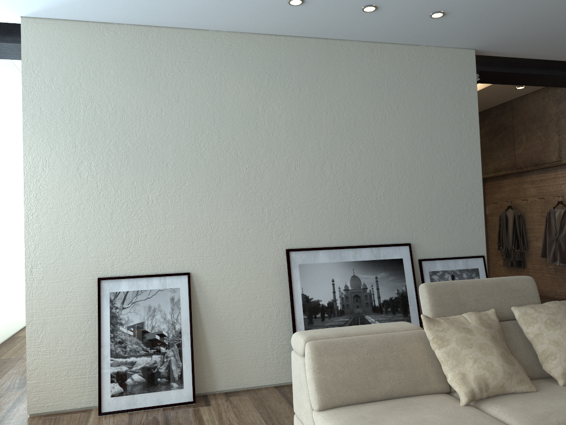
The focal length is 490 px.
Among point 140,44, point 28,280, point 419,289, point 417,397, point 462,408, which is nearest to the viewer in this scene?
point 462,408

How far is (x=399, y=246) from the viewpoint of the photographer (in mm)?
4452

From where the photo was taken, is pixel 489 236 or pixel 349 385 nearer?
pixel 349 385

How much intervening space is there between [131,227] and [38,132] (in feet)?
3.24

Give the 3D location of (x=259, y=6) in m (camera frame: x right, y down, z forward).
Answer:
(-0.18, -1.56, 3.73)

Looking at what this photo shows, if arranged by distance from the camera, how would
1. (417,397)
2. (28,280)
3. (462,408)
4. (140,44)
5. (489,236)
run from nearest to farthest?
1. (462,408)
2. (417,397)
3. (28,280)
4. (140,44)
5. (489,236)

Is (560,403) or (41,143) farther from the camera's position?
(41,143)

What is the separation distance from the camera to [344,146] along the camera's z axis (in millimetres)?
4380

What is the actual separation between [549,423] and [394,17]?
3.12 m

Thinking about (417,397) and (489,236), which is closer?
(417,397)

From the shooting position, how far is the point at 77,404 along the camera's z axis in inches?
146

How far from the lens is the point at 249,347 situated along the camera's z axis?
13.3ft

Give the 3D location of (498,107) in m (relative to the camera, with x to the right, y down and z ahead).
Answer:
(3.11, -1.51, 7.06)

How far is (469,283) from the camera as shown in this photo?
9.73ft

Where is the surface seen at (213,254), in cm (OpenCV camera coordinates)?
(-57, 35, 402)

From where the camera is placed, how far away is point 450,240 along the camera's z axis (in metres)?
4.61

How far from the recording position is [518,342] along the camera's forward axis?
112 inches

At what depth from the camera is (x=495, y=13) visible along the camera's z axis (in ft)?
13.1

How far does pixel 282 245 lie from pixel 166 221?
3.22 ft

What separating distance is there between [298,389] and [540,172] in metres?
5.20

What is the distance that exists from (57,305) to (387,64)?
3.48 m

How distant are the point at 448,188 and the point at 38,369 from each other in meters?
3.79

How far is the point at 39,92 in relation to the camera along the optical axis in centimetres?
374
